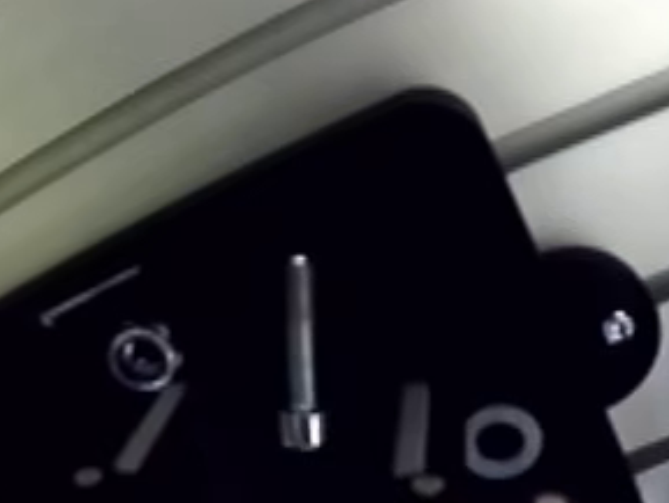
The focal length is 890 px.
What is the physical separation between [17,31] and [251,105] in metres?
0.065

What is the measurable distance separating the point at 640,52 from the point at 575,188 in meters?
0.038

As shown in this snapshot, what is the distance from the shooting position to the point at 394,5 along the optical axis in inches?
8.02

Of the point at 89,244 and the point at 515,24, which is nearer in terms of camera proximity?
the point at 515,24

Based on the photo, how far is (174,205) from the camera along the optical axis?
21.9cm

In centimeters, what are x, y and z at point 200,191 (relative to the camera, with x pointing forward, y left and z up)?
(21.8, 3.3, 1.5)

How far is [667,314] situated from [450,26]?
96mm

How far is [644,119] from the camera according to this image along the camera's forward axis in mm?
208

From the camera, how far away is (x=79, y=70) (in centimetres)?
21.6

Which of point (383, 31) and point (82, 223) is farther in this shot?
point (82, 223)

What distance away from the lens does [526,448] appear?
0.232 meters

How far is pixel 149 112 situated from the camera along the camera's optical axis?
0.733 ft

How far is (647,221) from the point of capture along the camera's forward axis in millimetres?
217

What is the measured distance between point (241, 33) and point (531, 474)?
140 millimetres

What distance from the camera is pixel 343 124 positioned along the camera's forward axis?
0.210 metres

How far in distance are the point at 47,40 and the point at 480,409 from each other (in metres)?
0.148

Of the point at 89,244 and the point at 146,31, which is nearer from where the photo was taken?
the point at 146,31

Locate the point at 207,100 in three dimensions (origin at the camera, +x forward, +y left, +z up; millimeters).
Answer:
(216, 32, 37)

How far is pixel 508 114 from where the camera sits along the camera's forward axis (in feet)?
0.689

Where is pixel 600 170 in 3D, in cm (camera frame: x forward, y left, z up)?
(21.3, -6.6, 2.1)

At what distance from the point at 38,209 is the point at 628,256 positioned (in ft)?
0.514
